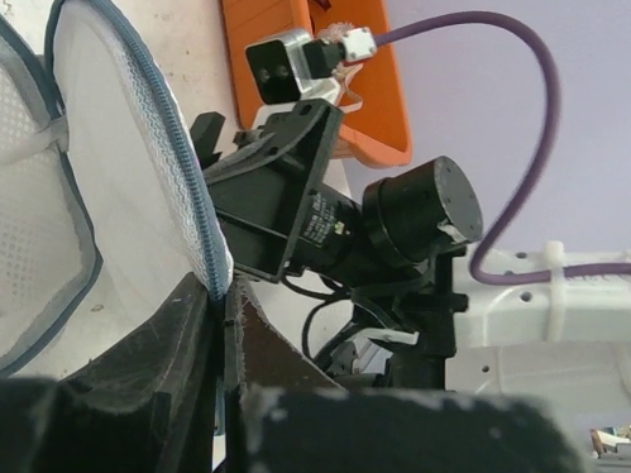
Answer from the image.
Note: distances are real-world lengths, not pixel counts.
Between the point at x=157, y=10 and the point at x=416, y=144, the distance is 45 cm.
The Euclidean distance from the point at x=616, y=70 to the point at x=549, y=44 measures 8 cm.
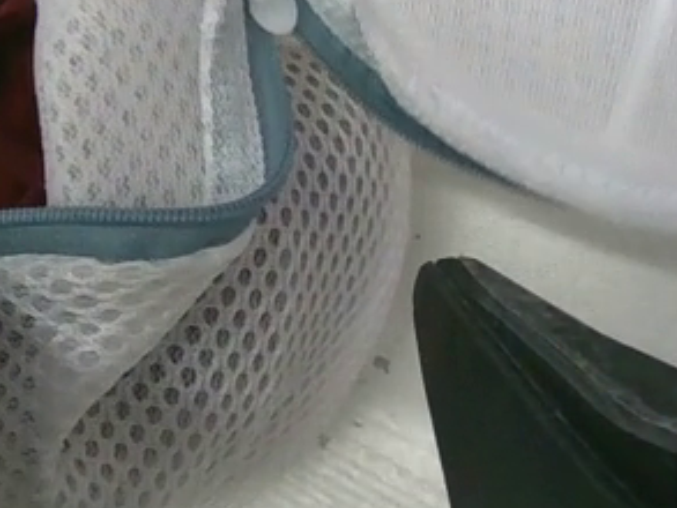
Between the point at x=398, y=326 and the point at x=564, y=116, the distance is 7 cm.
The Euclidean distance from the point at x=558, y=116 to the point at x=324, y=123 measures 4 cm.
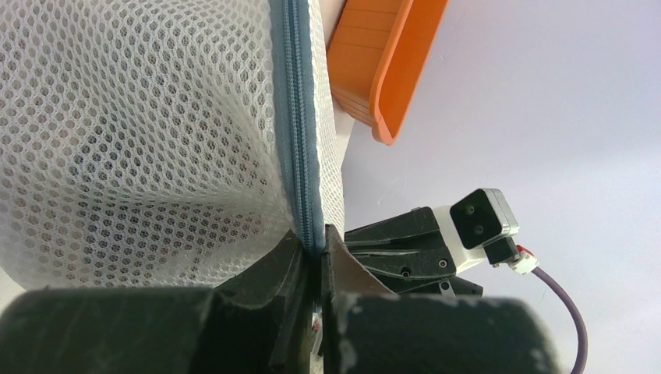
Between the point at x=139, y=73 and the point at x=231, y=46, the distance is 4 cm.
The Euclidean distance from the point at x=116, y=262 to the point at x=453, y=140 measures 72 cm.
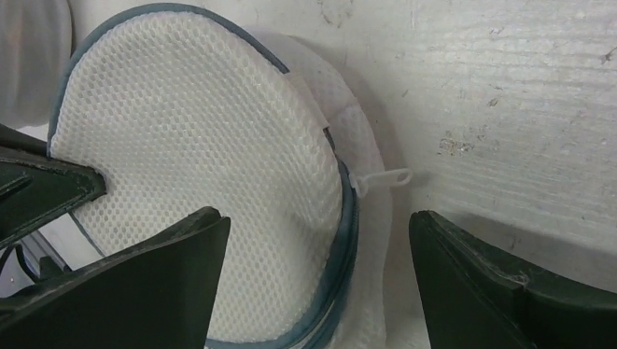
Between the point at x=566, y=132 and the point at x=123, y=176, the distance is 19 cm.
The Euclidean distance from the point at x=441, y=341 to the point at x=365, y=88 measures 11 cm.
